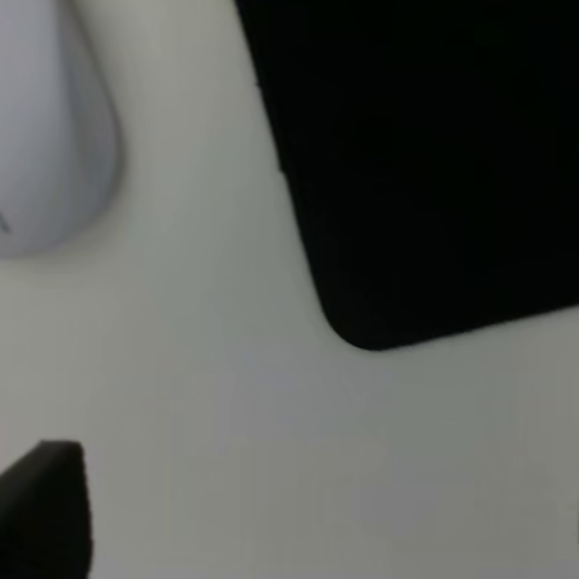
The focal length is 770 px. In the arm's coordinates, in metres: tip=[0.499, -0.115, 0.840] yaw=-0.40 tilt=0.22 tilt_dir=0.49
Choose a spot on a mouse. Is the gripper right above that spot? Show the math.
Mouse: pixel (9, 130)
Spot straight below the gripper: (267, 296)
Offset right in the picture ≈ -0.064 m
Offset up in the picture ≈ 0.050 m
Picture right, in the arm's axes = (cos(yaw), sin(yaw)) = (cos(-0.40), sin(-0.40)) = (0.921, -0.389)
Picture up, in the arm's axes = (-sin(yaw), cos(yaw)) = (0.389, 0.921)
Move = offset right × picture right + offset up × picture up = -0.064 × (0.921, -0.389) + 0.050 × (0.389, 0.921) = (-0.039, 0.071) m
New position = tip + move = (0.499, -0.115) + (-0.039, 0.071) = (0.460, -0.044) m
Distance to move = √((-0.039)² + 0.071²) = 0.081 m
Lined up (within 0.02 m)? 0.081 ≥ 0.02, so no
